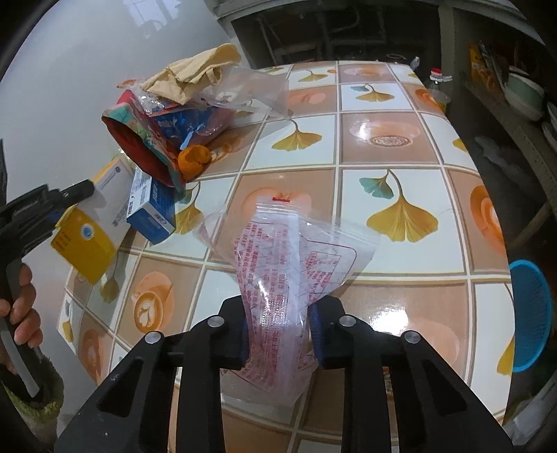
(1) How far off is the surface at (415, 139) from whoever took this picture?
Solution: 6.7 in.
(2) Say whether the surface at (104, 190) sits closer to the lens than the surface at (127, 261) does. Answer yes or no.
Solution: yes
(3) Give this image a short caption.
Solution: Gripper holding plastic over leaf-patterned tiles
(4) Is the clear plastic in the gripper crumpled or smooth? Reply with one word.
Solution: Crumpled
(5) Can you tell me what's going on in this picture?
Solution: A black gripper holds a crumpled, clear plastic wrapper with a pinkish tint over a patterned tile surface, with a pile of packaging at the far left and another gripper at the left edge.
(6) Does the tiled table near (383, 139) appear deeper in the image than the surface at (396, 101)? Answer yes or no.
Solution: no
